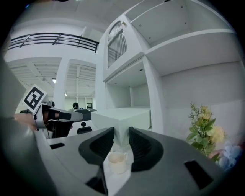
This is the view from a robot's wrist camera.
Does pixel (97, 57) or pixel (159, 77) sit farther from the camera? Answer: pixel (97, 57)
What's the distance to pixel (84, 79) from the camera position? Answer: around 244.4 centimeters
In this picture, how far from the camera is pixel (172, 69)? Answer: around 23.0 centimeters
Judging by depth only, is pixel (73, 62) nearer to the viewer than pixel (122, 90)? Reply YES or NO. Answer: NO
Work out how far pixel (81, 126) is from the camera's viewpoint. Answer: around 49.6 centimeters
